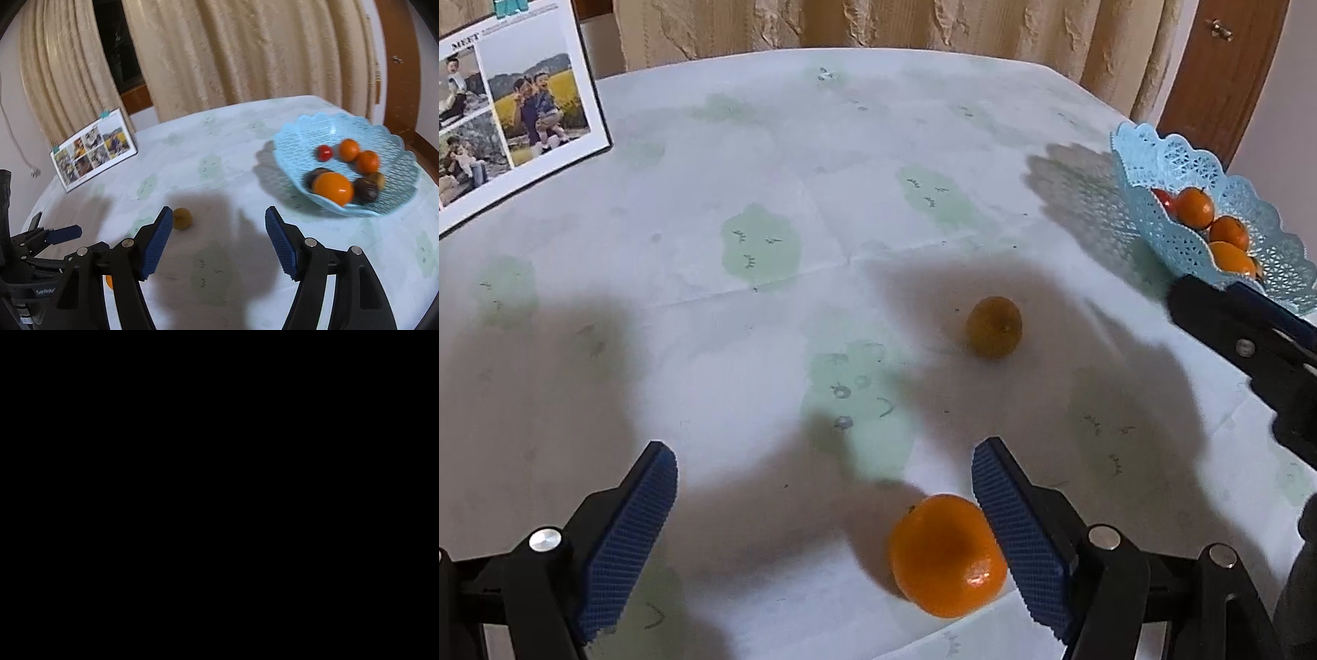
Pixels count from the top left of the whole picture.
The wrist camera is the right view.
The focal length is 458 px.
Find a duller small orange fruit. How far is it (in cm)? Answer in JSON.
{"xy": [995, 328], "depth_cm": 19.3}
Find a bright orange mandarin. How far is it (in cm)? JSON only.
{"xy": [946, 555], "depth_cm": 11.9}
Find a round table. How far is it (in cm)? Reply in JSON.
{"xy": [755, 168], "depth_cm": 29.9}
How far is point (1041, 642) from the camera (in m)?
0.12
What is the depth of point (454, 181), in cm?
24.2
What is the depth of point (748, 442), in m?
0.17
